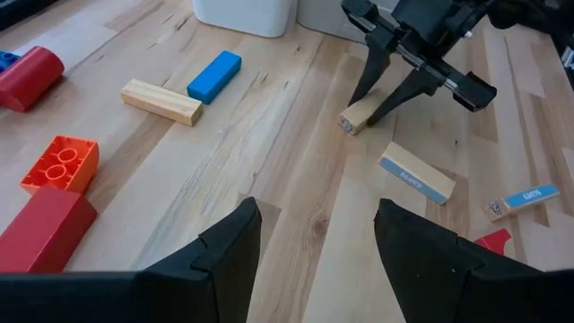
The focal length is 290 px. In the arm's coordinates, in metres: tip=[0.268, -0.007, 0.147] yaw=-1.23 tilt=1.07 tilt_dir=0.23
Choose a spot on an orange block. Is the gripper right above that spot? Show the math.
Orange block: at (65, 169)
Going straight down, the gripper lands at: (268, 308)
Offset right in the picture: about -0.165 m
Offset up in the picture: about 0.084 m
Picture right, in the arm's axes = (cos(yaw), sin(yaw)) = (cos(-1.23), sin(-1.23)) = (0.334, -0.942)
Picture up, in the arm's axes = (-sin(yaw), cos(yaw)) = (0.942, 0.334)
Move = offset right * picture right + offset up * picture up = -0.165 * (0.334, -0.942) + 0.084 * (0.942, 0.334) = (0.024, 0.183) m
Target = tip + move = (0.268, -0.007) + (0.024, 0.183) = (0.292, 0.176) m
Distance to move = sqrt(0.024^2 + 0.183^2) = 0.185 m
Lined up (within 0.02 m)? 0.185 >= 0.02, so no
